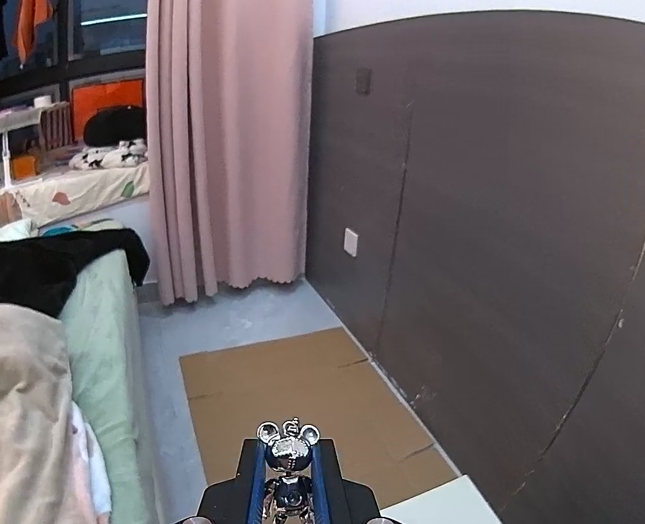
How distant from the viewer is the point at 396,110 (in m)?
1.167

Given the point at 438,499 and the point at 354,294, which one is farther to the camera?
the point at 354,294

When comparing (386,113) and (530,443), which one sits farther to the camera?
(386,113)

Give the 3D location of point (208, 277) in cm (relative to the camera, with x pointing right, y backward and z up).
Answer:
(-49.8, -169.3, -5.9)

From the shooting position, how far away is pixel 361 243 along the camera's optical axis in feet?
4.826

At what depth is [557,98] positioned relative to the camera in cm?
65.9

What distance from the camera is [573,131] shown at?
64.0 centimetres

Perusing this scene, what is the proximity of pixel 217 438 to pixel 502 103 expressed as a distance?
1185 millimetres

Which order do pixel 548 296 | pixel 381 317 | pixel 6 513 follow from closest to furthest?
pixel 6 513 < pixel 548 296 < pixel 381 317

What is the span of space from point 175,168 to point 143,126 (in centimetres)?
34.8

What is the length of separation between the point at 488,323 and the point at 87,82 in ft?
8.048

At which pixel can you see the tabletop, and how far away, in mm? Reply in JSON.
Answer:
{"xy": [444, 513], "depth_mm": 448}

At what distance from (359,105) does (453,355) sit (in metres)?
0.906

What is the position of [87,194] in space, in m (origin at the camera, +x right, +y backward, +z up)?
(-0.958, -1.437, 0.330)

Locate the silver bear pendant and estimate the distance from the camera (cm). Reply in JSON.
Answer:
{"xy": [289, 481], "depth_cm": 10.6}

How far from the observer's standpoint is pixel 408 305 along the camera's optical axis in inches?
48.39

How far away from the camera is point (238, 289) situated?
188.9 cm

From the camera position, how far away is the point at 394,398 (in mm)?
1277

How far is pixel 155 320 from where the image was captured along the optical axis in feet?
5.264
